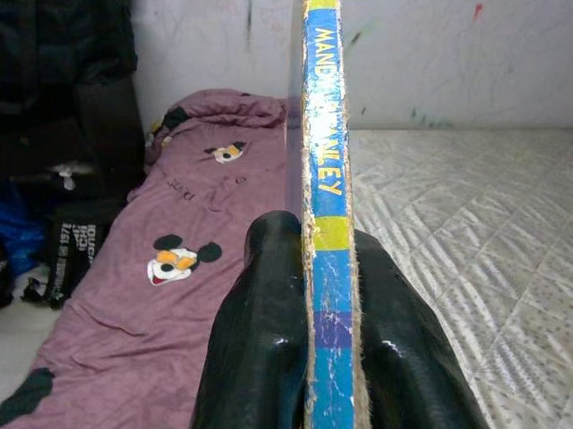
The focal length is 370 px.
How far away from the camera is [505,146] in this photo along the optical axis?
3.839 feet

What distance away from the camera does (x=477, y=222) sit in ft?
2.55

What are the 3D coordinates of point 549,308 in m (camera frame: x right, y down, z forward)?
(0.410, 0.151, 0.567)

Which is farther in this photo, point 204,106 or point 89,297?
point 204,106

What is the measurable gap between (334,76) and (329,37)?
0.040 feet

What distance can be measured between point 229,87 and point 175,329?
913 mm

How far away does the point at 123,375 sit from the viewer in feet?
1.51

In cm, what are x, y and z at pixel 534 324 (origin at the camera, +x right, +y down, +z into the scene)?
(36.9, 16.8, 53.9)

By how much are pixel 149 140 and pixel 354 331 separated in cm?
129.5

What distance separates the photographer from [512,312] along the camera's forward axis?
1.838 ft

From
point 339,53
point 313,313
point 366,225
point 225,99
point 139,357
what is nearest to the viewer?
point 313,313

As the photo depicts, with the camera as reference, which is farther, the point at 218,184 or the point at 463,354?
the point at 218,184

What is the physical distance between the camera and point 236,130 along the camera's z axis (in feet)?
3.79

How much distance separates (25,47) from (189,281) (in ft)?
2.10

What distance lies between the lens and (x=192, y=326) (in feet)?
1.74

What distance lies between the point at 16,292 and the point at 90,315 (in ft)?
2.59

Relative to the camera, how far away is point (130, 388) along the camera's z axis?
0.45 meters

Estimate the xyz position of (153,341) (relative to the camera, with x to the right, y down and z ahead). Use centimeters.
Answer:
(-18.8, 18.1, 50.6)

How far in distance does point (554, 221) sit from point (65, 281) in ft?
4.05

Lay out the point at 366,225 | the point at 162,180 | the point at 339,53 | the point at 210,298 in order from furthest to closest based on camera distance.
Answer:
1. the point at 162,180
2. the point at 366,225
3. the point at 210,298
4. the point at 339,53

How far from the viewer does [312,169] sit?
71mm

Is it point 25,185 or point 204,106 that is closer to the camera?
point 25,185

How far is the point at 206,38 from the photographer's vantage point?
3.758ft
